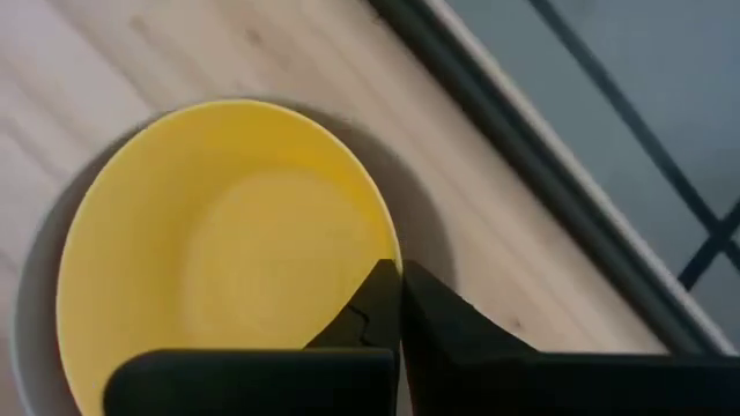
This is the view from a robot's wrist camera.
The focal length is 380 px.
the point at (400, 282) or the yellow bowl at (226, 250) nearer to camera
The point at (400, 282)

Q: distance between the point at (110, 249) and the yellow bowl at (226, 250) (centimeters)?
3.8 cm

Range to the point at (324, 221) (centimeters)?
14.5 cm

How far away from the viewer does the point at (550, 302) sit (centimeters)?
23.7 cm

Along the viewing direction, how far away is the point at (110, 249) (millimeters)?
128 mm

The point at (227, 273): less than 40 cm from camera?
Yep

